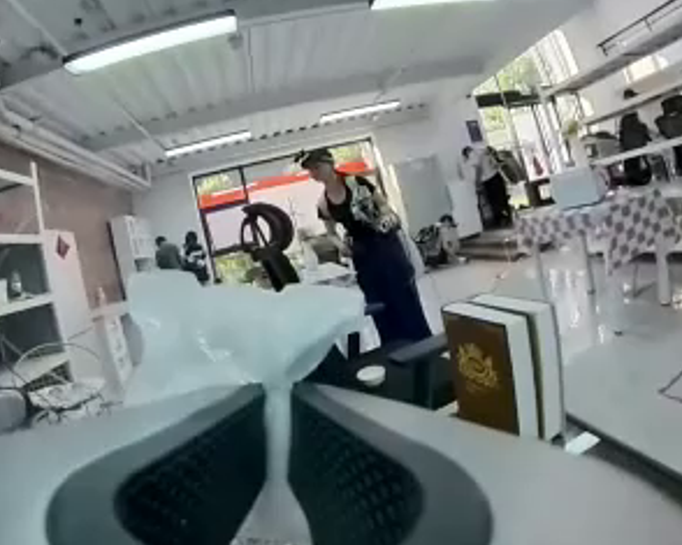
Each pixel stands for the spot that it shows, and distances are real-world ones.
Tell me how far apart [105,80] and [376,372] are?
3.293 meters

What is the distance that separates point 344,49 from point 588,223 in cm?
287.6

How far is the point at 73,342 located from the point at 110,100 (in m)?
2.449

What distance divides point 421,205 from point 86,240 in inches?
178.12

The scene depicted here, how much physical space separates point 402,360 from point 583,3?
4.414 m

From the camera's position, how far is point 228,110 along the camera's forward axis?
379.6 cm

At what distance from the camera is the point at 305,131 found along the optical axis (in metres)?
4.543

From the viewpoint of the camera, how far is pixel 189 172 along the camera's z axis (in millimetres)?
4466

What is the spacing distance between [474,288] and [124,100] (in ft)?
14.170

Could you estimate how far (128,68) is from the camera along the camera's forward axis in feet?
7.847

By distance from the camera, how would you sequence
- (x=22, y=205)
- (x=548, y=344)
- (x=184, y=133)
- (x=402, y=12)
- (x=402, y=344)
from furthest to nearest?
1. (x=184, y=133)
2. (x=402, y=12)
3. (x=22, y=205)
4. (x=402, y=344)
5. (x=548, y=344)

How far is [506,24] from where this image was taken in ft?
10.944

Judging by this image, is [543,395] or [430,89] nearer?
[543,395]

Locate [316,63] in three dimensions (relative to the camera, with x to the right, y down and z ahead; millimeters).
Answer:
(-221, -2299, 3428)

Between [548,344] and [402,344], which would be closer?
[548,344]

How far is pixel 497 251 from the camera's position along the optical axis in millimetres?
4888

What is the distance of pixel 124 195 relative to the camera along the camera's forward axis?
169.85 inches

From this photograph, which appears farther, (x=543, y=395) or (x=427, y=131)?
(x=427, y=131)

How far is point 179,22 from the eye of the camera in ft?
5.437

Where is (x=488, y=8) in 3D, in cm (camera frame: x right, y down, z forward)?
(164.2, -265.7, 293.6)

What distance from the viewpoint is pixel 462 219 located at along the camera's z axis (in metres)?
5.120

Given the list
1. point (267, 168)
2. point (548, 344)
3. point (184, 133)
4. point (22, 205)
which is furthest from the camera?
point (267, 168)

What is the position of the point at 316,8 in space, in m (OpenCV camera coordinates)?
(-0.126, -1.926, 2.115)
